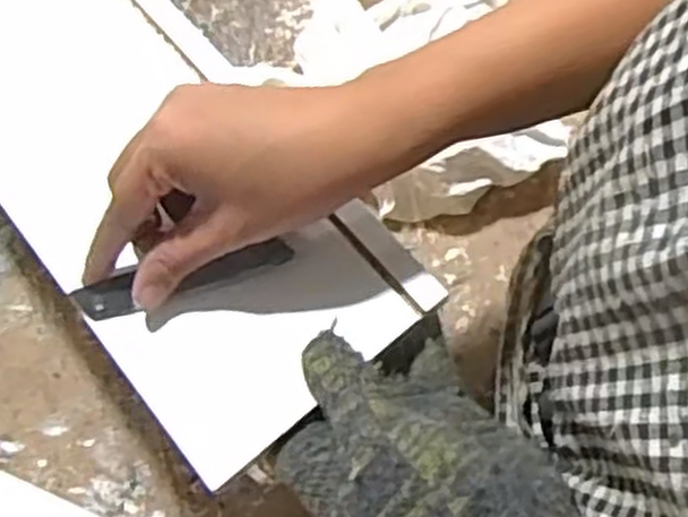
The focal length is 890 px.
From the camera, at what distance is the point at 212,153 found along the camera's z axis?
0.348 metres

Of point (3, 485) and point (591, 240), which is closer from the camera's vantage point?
point (591, 240)

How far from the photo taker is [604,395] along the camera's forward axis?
0.991ft

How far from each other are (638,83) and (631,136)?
1.8 centimetres

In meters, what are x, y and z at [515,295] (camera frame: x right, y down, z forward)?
(0.087, 0.019, 0.458)

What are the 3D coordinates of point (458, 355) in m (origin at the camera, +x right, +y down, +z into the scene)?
(0.065, 0.055, 0.508)

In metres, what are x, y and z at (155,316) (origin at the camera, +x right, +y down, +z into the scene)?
(-0.083, 0.025, 0.392)

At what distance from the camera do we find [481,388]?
504mm

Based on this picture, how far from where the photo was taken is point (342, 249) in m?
0.403

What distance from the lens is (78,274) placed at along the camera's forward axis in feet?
1.301

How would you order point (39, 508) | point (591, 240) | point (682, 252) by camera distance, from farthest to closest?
1. point (39, 508)
2. point (591, 240)
3. point (682, 252)

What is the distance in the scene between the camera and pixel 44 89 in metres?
0.447

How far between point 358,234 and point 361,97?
74 millimetres

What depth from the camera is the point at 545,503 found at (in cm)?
32.4

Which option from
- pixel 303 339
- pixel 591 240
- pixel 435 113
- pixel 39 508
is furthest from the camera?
pixel 39 508

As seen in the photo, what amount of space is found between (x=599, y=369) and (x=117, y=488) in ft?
0.951

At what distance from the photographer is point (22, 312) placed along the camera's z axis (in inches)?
20.45

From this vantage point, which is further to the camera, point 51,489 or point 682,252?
point 51,489

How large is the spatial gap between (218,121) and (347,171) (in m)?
0.055

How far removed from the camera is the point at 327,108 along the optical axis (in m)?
0.350

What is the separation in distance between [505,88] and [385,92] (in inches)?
1.86

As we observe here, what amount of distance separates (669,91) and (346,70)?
28.1cm

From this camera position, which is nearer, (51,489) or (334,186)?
(334,186)
